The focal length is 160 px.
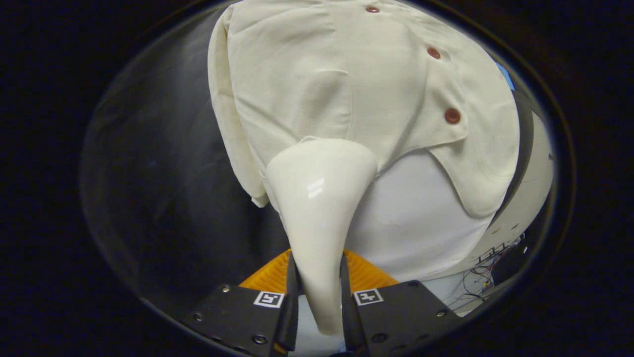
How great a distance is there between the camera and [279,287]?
0.246ft

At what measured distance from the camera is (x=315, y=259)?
10.3 centimetres

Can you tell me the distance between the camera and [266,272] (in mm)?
90

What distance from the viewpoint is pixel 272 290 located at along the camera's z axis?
71mm

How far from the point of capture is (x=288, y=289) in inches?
2.87

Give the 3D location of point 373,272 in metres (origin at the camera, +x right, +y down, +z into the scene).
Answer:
(0.036, 0.072, 0.089)

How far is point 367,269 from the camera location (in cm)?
9.3

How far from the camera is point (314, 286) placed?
0.321 ft

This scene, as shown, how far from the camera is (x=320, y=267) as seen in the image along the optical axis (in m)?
0.10

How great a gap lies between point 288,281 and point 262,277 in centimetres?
1.8

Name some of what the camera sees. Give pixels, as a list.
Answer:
- glossy steamer (317, 198)
- shirt (346, 89)

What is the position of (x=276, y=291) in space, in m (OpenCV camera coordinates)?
(-0.027, 0.075, 0.070)
